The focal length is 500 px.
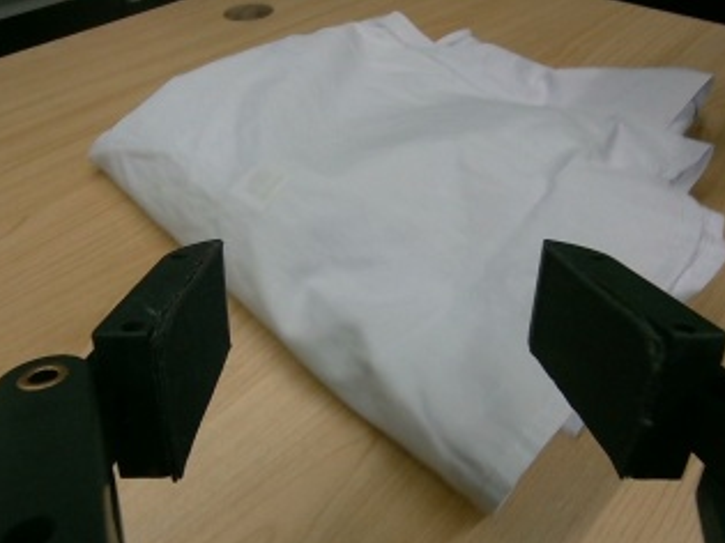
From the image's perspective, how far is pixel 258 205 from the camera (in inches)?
8.56

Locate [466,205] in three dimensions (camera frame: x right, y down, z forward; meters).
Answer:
(0.043, -0.027, 0.210)

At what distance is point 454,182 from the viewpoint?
216mm

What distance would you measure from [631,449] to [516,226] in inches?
5.27

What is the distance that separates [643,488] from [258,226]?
171 millimetres

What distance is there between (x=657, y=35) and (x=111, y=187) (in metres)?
0.447

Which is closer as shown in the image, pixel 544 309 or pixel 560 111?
pixel 544 309

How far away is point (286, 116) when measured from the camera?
0.266 m

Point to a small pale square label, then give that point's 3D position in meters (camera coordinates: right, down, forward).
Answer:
[261, 182], at (-0.047, -0.041, 0.228)

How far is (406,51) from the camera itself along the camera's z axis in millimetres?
362

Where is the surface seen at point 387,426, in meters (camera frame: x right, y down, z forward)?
(0.009, 0.054, 0.174)

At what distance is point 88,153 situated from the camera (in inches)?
11.42

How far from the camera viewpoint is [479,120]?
0.252m

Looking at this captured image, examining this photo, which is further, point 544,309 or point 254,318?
point 254,318

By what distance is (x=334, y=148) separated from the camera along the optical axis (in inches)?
9.63

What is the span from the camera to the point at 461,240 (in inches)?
7.94

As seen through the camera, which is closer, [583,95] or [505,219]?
[505,219]

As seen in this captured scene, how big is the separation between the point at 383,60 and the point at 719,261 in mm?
250
